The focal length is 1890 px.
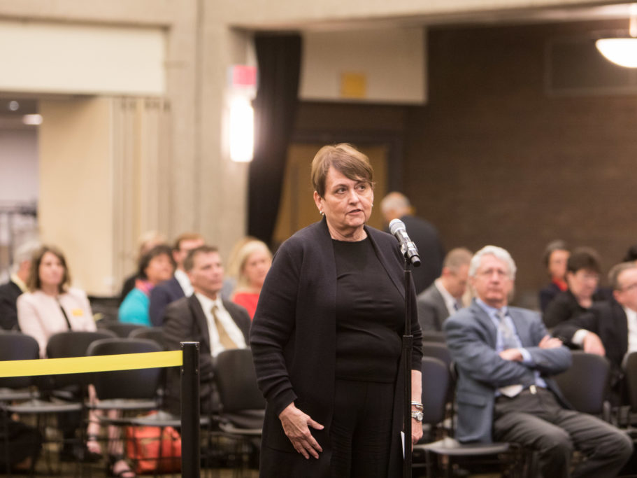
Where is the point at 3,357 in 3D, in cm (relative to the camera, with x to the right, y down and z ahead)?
(-188, 71, 1131)

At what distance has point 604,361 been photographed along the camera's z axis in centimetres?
1043

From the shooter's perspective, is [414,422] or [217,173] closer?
[414,422]

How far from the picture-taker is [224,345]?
11.2 m

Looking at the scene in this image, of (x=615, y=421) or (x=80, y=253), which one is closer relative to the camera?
(x=615, y=421)

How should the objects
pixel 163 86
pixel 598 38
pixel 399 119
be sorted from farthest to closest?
pixel 399 119
pixel 163 86
pixel 598 38

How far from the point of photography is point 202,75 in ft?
68.4

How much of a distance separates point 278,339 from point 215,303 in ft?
17.3

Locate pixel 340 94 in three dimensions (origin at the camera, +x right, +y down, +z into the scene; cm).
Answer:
(28, -185, 2414)

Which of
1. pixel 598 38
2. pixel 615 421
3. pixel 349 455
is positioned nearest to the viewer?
pixel 349 455

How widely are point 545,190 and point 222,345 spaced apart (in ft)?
45.2

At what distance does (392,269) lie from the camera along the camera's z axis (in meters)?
6.29

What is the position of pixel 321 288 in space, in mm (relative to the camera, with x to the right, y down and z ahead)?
(9, 158, 6043)

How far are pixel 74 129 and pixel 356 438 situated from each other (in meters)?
15.2

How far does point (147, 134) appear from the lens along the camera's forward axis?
20.6 metres

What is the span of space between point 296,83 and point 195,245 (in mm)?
7607

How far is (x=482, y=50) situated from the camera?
2526cm

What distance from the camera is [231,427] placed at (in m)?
10.2

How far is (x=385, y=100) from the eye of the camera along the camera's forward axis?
80.9 ft

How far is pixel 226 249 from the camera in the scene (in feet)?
68.7

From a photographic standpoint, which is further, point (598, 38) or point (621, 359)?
point (598, 38)

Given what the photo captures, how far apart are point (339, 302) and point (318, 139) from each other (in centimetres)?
1930

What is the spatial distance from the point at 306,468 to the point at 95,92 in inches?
568
